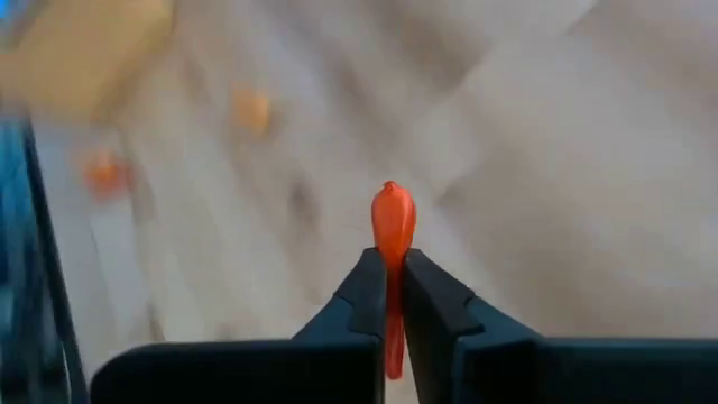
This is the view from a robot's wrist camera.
Tell me if the slim red chilli seen at (392, 225) is beyond 20 centimetres from the camera. (Y/N)
N

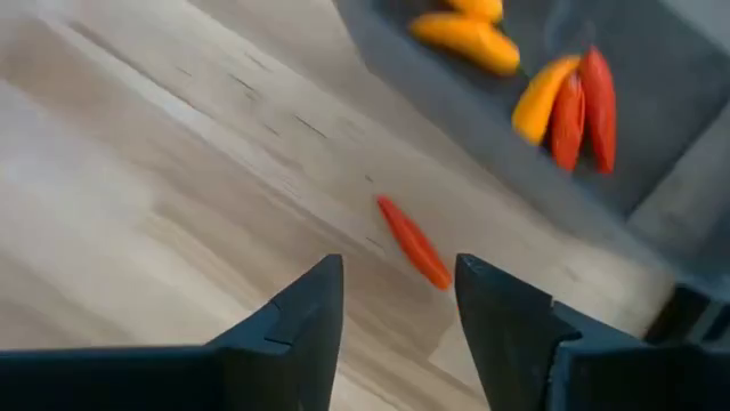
Tell me if the surface at (242, 338) is beyond 10 centimetres from the camera. (Y/N)
N

